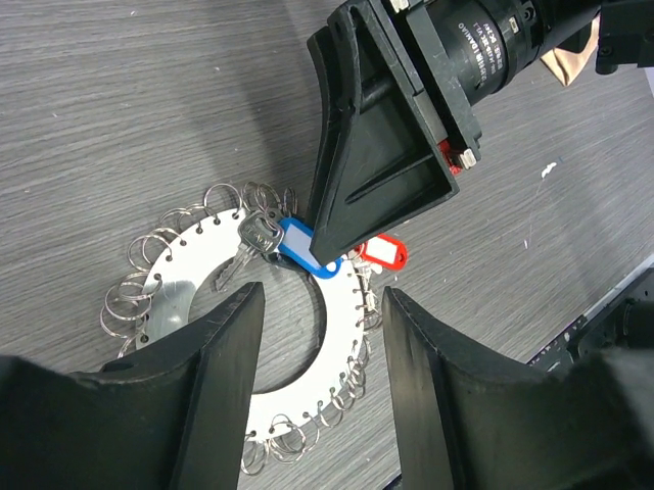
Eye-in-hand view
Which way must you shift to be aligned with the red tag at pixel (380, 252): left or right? right
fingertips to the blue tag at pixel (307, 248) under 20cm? Yep
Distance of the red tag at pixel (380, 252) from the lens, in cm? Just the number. 29.0
